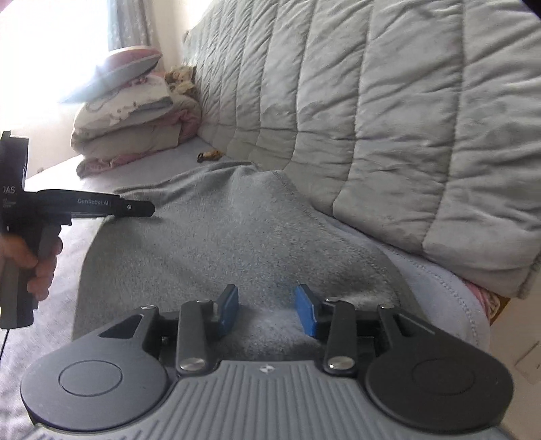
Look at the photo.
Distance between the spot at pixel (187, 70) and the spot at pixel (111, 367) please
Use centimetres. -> 124.1 centimetres
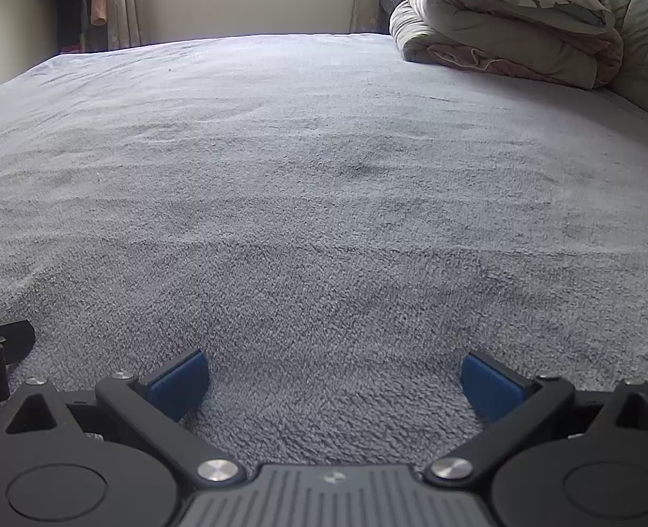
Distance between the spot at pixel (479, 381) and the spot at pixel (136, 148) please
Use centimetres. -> 35.7 centimetres
